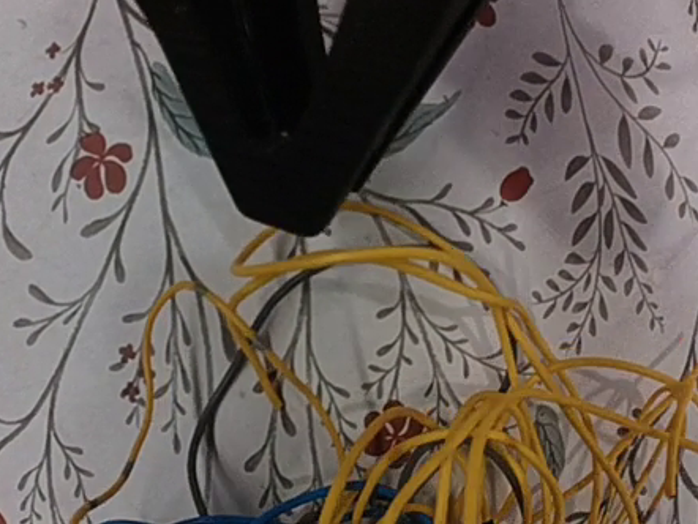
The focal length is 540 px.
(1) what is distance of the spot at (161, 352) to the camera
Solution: Roughly 10.9 cm.
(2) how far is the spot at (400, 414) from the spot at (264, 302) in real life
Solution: 3.8 cm or so.
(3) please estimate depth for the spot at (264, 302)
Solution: The depth is 11.2 cm.
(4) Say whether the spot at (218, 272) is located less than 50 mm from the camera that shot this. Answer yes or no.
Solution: no
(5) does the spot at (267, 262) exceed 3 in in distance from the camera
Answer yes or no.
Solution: yes
